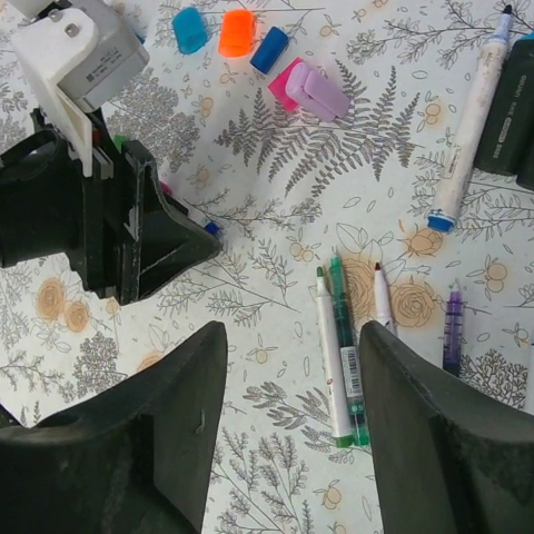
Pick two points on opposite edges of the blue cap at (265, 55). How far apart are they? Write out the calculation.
Actual span ≈ 3.2 cm
Endpoints: (257, 69), (282, 31)
Span in the image = √((282 − 257)² + (69 − 31)²) = 45 px
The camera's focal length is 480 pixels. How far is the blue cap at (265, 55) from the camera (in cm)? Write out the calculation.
Depth = focal length × actual span / span in the image = 480 × 3.2 / 45 = 34.1 cm
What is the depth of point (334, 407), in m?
0.291
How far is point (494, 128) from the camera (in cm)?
27.0
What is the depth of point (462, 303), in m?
0.276
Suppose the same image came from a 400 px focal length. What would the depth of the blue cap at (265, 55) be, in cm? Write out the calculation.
Depth = focal length × actual span / span in the image = 400 × 3.2 / 45 = 28.4 cm
